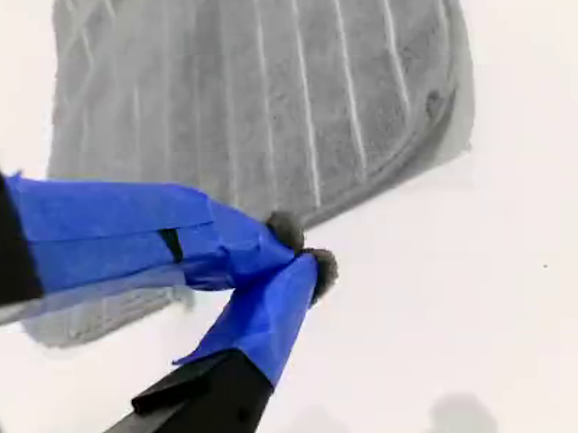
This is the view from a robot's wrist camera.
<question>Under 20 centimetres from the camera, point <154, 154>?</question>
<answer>No.</answer>
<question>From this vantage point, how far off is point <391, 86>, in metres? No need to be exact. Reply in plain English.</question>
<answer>The depth of point <391, 86> is 0.27 metres.</answer>
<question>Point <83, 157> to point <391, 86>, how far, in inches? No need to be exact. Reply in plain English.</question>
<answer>The actual distance between point <83, 157> and point <391, 86> is close to 10 inches.</answer>
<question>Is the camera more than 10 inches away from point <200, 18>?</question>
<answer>Yes.</answer>
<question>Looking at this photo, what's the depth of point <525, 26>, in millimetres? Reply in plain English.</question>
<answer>From the viewpoint of this photo, point <525, 26> is 236 millimetres away.</answer>
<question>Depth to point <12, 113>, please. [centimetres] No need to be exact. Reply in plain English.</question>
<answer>Seen from the camera, point <12, 113> lies at a depth of 56 centimetres.</answer>
